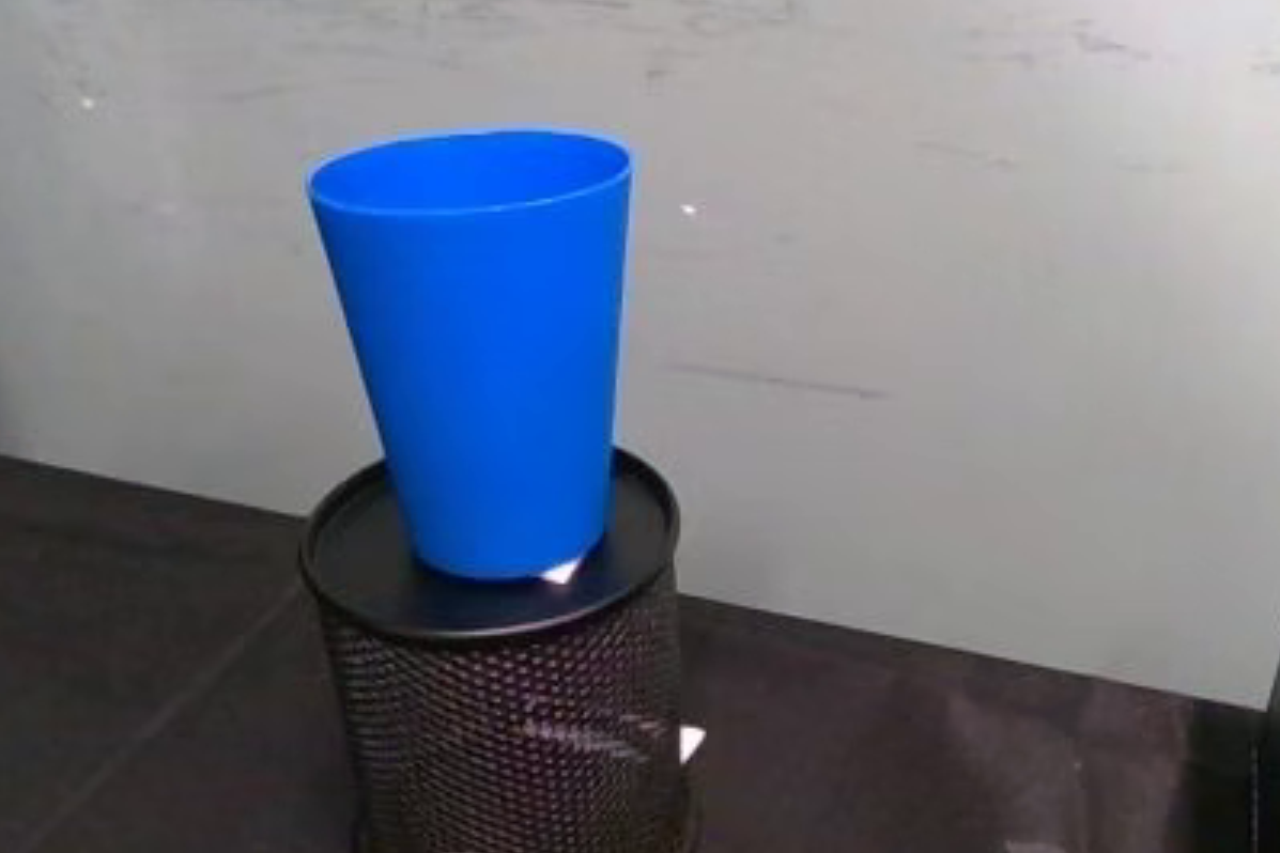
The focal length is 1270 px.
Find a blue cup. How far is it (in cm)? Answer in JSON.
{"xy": [473, 242], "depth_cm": 22.3}
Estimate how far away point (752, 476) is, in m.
0.721
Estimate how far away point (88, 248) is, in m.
0.851
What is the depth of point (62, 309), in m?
0.892
